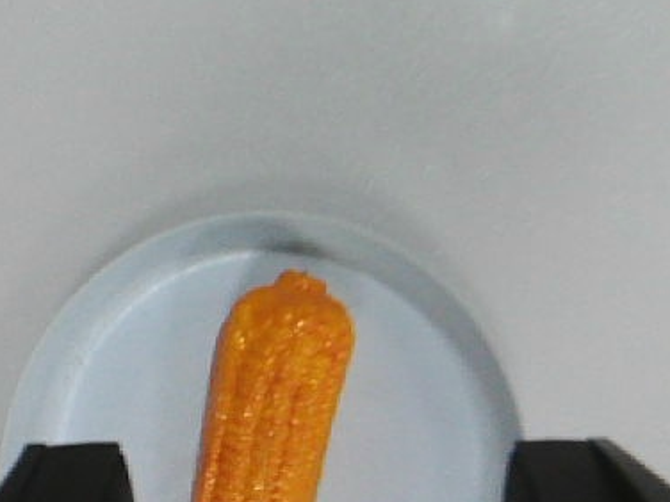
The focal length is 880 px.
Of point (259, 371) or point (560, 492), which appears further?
point (259, 371)

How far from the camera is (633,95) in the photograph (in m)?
0.315

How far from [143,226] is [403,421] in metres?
0.116

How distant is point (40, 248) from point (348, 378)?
0.121 meters

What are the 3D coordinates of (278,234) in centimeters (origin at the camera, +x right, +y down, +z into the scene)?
(-2.0, -0.6, 31.3)

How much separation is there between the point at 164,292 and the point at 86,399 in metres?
0.048

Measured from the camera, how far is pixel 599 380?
31.2 centimetres

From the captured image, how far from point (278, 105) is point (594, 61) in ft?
0.366

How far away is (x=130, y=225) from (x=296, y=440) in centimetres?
10.2

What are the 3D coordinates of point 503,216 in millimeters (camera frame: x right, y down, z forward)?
(59, -12, 314)

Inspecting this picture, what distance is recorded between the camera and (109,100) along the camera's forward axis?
0.316 meters

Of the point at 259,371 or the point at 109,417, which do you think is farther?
the point at 109,417

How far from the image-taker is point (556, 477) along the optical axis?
10.4cm

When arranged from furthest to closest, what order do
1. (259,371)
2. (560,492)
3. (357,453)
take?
(357,453)
(259,371)
(560,492)

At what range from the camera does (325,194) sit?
315 mm

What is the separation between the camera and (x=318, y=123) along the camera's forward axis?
31.5 centimetres

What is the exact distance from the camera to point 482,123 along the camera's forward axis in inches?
12.40

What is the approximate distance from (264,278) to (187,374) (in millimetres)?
44

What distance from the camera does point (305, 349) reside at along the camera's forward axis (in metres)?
0.270

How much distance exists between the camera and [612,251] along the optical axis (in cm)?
31.3

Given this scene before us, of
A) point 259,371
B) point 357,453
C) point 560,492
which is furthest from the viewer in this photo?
point 357,453

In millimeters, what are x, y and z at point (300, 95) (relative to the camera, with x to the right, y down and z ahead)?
(-13, -56, 316)
